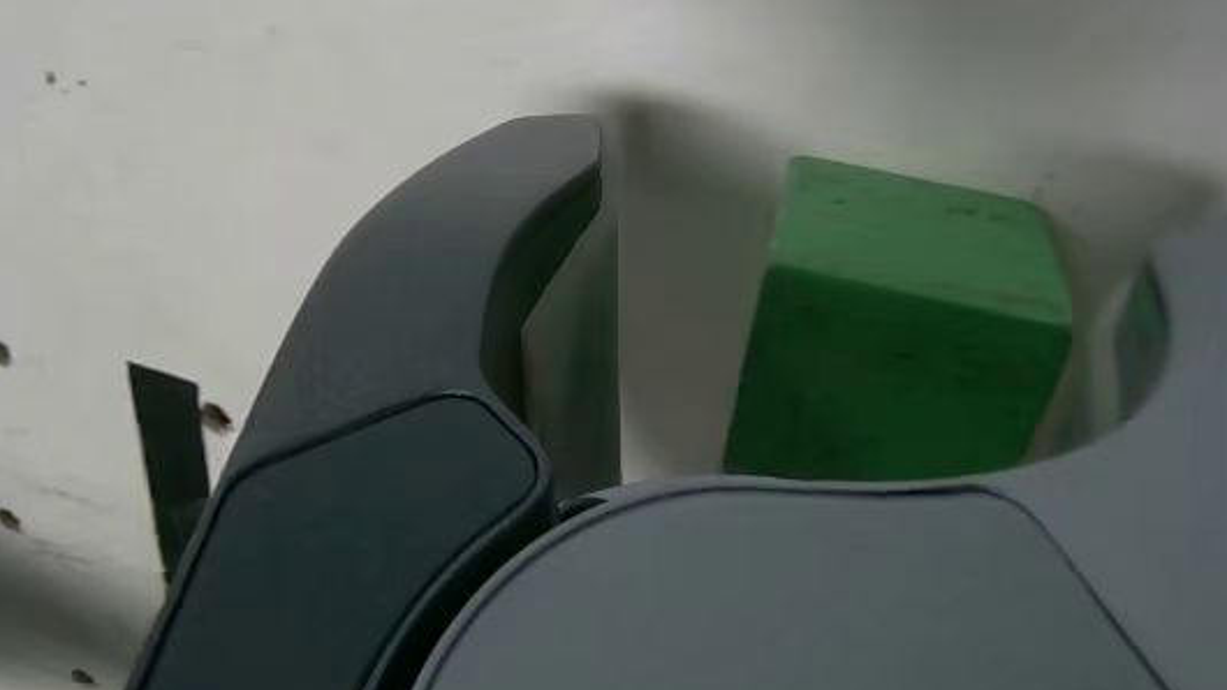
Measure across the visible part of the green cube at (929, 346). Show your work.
Physical size ≈ 3.8 cm
Endpoints: (758, 312), (1060, 372)
Apparent size = √((1060 − 758)² + (372 − 312)²) = 308 px
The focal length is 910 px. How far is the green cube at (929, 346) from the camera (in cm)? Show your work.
Depth = focal length × physical size ÷ apparent size = 910 × 3.8 ÷ 308 = 11.2 cm
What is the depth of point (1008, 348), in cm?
11.1
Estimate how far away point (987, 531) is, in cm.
6.0
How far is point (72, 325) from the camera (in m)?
0.224
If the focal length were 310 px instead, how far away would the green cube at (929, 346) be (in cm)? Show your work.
Depth = focal length × physical size ÷ apparent size = 310 × 3.8 ÷ 308 = 3.8 cm
